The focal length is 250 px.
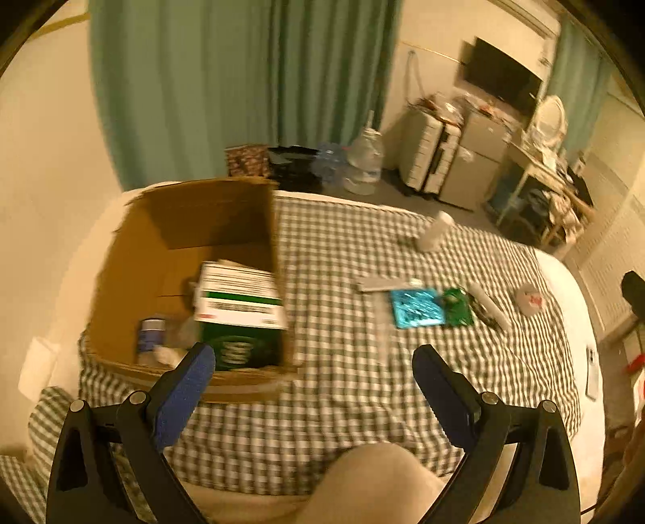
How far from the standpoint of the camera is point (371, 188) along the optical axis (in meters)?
1.596

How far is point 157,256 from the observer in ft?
1.232

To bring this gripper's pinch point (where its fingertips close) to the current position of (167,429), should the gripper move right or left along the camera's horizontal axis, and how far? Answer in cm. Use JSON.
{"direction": "left", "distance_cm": 4.8}

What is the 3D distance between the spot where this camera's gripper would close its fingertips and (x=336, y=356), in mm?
230

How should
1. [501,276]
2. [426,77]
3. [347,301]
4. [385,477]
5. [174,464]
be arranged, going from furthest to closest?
[426,77] → [501,276] → [347,301] → [174,464] → [385,477]

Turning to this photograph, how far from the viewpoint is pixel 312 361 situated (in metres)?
0.337

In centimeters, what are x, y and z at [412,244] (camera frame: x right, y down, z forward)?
(20.9, -6.4, 48.6)

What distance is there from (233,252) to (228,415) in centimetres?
27.3

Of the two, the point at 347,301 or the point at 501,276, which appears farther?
the point at 501,276

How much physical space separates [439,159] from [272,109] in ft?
4.327

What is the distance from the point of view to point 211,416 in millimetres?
273

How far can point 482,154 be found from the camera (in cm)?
130.4

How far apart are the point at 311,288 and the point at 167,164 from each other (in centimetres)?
77.5

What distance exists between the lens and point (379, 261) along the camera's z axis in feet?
1.490

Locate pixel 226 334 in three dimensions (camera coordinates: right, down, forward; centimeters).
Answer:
(-7.5, 5.2, 20.4)

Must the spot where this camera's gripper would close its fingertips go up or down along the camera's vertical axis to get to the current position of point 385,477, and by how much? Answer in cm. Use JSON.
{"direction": "down", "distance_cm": 17.3}

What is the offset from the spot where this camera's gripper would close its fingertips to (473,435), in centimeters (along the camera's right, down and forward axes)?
(5.1, 1.5, -7.7)

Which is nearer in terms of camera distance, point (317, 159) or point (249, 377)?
point (249, 377)

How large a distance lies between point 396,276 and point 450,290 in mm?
104

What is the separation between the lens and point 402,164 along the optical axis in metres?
1.742

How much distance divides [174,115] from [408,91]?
164.3cm

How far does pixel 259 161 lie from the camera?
1531 mm

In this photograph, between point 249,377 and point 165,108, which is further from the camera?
point 165,108

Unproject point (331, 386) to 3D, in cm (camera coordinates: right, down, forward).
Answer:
(2.7, 15.1, 31.5)

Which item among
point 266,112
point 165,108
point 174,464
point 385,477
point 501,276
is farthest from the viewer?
point 266,112

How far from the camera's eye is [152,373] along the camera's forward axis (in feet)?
0.591

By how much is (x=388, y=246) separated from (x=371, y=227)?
5.5 cm
